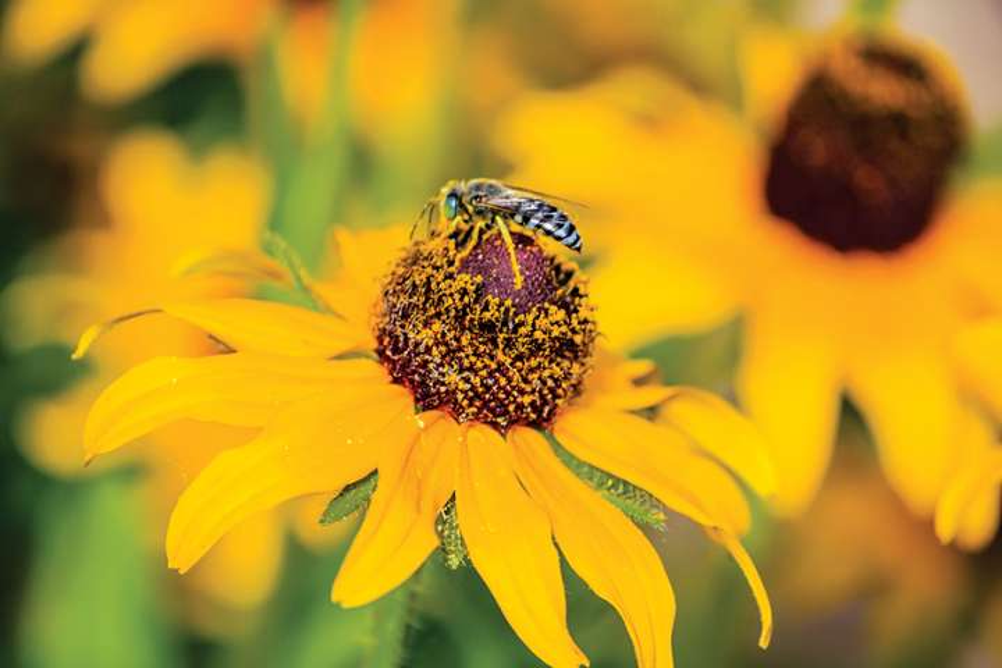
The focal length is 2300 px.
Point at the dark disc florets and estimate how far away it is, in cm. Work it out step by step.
Position in the image: (487, 331)
Opposite edges: (382, 304), (590, 359)
Apparent span = √((590 - 382)² + (359 - 304)²) = 215 px
Real span ≈ 1.5 cm
Depth = focal length · real span / apparent span = 2300 · 1.5 / 215 = 16.0 cm
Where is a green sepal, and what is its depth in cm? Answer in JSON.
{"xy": [615, 490], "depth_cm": 16.0}
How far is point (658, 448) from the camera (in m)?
0.162
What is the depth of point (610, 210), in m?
0.232
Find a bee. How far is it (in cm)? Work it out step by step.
Position in the image: (501, 215)
Opposite edges: (432, 198), (579, 233)
Apparent span = √((579 - 432)² + (233 - 198)²) = 151 px
Real span ≈ 1.1 cm
Depth = focal length · real span / apparent span = 2300 · 1.1 / 151 = 16.8 cm
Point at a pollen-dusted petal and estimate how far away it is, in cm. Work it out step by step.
Position in the image: (215, 391)
Opposite edges: (89, 414), (376, 366)
Apparent span = √((376 - 89)² + (414 - 366)²) = 291 px
Real span ≈ 2.0 cm
Depth = focal length · real span / apparent span = 2300 · 2.0 / 291 = 15.8 cm
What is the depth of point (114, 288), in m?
0.241
